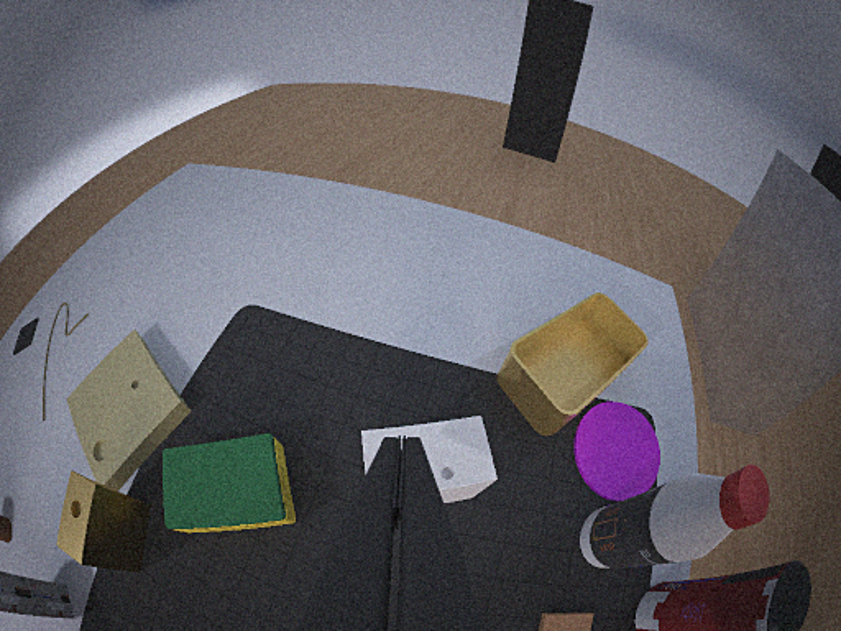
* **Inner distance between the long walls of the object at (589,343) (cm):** 6.9
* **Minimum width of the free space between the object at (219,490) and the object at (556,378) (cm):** 18.5
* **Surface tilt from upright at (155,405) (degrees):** 90
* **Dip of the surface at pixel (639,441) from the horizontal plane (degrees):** 0
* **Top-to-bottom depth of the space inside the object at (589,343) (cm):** 4.1
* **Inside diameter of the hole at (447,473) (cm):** 0.7
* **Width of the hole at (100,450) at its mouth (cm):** 2.1
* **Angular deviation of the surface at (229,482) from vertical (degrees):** 90
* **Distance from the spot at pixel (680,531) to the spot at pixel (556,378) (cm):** 18.2
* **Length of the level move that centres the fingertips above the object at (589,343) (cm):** 18.3
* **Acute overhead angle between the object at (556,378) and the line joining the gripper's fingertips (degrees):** 31
